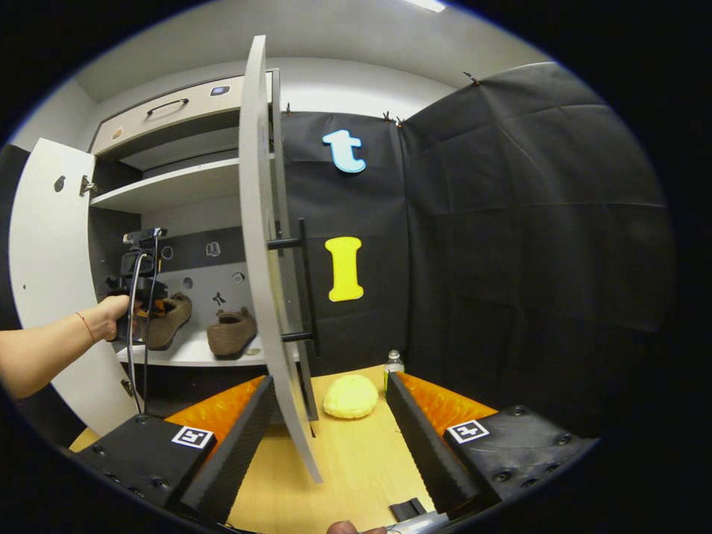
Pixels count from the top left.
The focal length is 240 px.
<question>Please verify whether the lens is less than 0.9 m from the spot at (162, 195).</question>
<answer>yes</answer>
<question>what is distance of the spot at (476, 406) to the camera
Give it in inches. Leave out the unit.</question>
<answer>3.3</answer>
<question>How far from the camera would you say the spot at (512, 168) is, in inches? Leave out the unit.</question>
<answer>23.9</answer>
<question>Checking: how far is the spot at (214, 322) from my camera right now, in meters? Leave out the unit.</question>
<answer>0.668</answer>
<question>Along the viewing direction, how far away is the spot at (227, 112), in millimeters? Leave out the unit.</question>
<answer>355</answer>
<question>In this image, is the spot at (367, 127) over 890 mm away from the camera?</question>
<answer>yes</answer>
